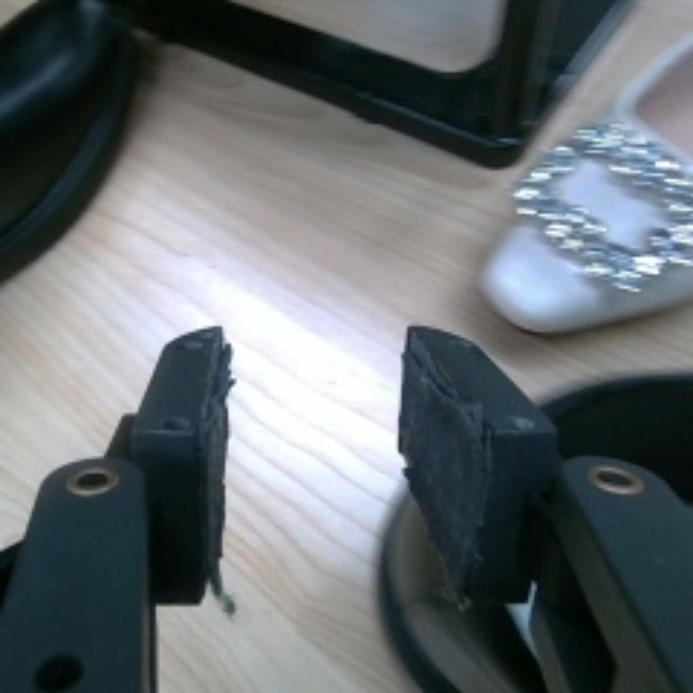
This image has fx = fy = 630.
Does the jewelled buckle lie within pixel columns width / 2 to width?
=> Yes
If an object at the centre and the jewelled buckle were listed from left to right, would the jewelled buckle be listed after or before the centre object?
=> After
